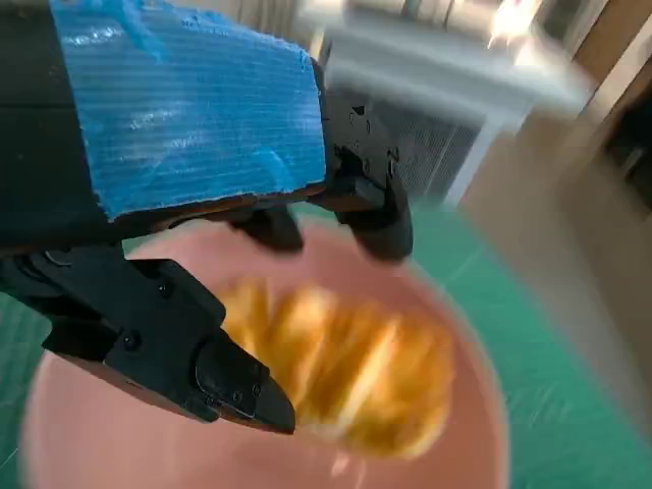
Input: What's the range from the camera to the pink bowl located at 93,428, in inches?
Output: Maybe 6.4 in.
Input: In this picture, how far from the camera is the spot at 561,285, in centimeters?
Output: That's 171.9 cm.
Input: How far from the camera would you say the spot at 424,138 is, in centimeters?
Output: The spot at 424,138 sits about 122.9 cm away.
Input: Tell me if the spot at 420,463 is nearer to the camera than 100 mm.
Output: no
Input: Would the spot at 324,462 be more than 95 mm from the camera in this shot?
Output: yes
